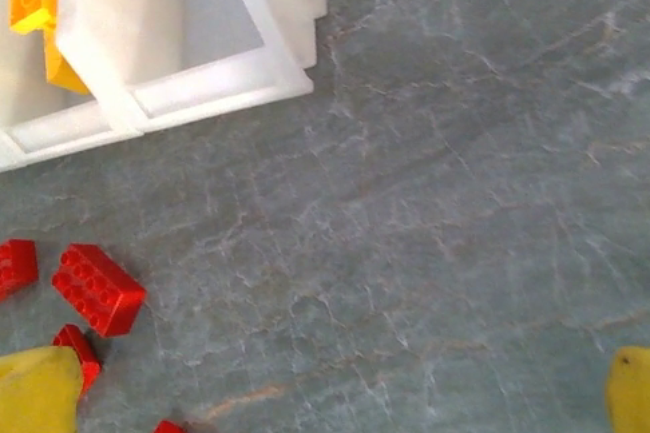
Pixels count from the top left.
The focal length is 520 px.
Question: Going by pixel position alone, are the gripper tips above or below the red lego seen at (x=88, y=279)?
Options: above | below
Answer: below

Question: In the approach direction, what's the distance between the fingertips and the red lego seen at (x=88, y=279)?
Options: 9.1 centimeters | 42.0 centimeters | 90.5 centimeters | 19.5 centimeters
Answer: 19.5 centimeters

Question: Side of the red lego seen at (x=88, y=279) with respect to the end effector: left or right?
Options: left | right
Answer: left

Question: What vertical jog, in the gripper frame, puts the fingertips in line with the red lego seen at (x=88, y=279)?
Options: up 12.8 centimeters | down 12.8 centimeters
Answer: down 12.8 centimeters

